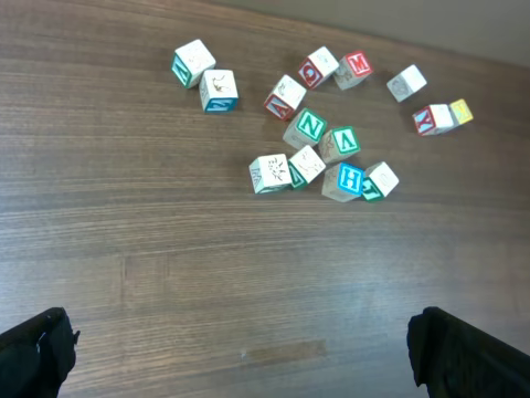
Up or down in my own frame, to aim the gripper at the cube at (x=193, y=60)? Go up.
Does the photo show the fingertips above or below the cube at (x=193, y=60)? In the photo, the fingertips are below the cube at (x=193, y=60).
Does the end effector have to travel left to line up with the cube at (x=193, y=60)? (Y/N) Y
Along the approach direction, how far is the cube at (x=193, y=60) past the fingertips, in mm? Around 298 mm to go.
